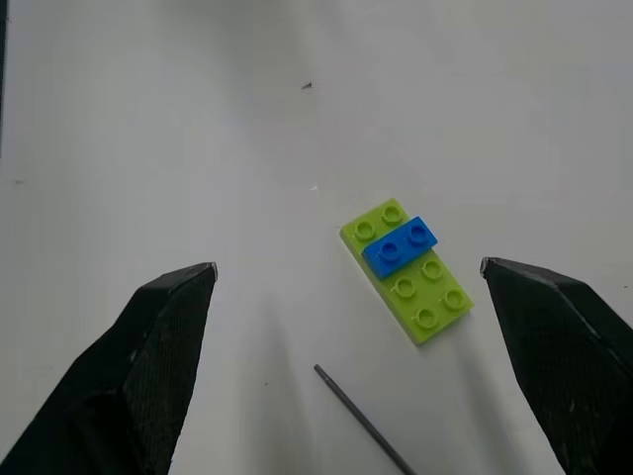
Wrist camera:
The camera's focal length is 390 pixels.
(1) By what amount is the spot at 314,269 deeper than the spot at 578,349?
Solution: 117 mm
(2) In this picture, how far from the camera is the spot at 420,260?
Solution: 175 mm
(3) Let me know the depth of the spot at 326,80.
Solution: 225 mm
(4) What's the z-distance of the spot at 406,355 from the camera?
Solution: 169 mm
